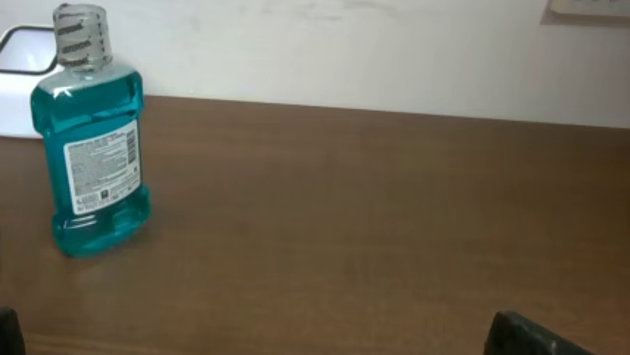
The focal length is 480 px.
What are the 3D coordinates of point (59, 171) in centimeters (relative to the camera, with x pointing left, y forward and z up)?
(17.0, 29.8, 0.4)

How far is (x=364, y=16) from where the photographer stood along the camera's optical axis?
0.591 meters

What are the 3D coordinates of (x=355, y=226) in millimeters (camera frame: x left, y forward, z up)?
(-33, 419, -41)

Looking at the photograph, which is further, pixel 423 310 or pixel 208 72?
pixel 208 72

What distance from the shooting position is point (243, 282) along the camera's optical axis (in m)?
0.341

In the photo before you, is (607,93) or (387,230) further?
(607,93)

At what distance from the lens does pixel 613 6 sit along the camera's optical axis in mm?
617

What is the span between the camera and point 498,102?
2.195 feet

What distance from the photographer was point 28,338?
27.3 cm

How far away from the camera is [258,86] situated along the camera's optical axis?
62.4 centimetres

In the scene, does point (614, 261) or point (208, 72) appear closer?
point (614, 261)

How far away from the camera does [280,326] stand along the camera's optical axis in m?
0.313

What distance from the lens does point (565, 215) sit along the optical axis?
1.576 ft

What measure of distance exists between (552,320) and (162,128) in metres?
0.410

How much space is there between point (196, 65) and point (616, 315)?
494 millimetres

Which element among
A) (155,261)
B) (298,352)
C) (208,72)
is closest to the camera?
(298,352)

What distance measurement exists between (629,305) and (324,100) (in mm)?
392

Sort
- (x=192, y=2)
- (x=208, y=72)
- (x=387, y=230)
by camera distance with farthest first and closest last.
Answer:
(x=208, y=72) → (x=192, y=2) → (x=387, y=230)

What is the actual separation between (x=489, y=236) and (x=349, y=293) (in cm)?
15.4

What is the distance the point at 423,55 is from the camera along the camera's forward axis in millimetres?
625

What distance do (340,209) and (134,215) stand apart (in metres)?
0.181

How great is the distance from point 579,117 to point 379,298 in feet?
1.615

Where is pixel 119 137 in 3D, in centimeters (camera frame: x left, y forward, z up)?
(13.5, 31.5, 2.7)
